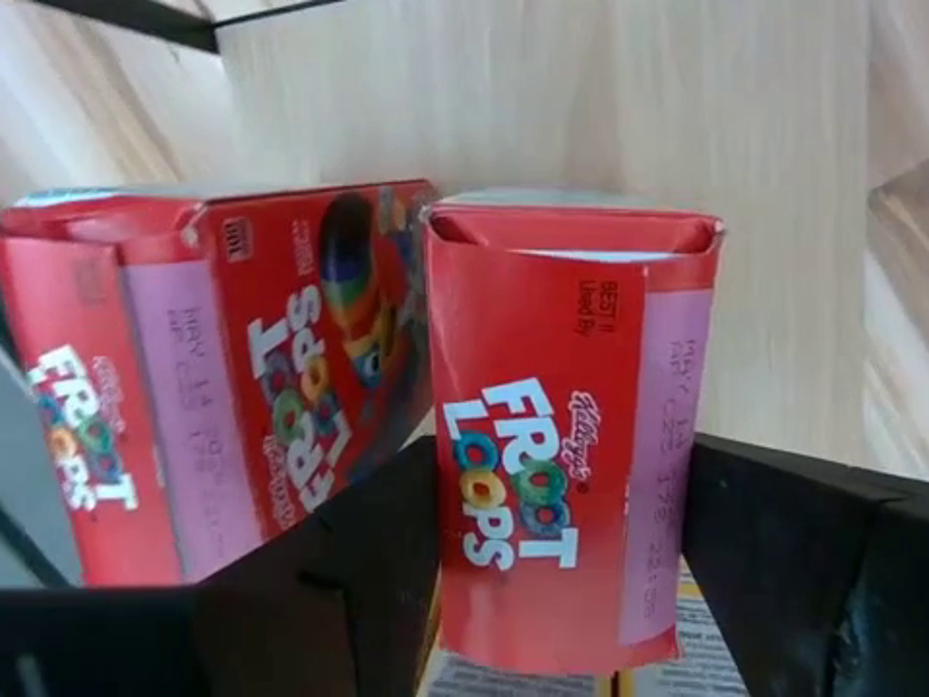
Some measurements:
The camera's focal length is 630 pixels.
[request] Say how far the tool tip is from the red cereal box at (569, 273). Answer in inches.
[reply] 1.7
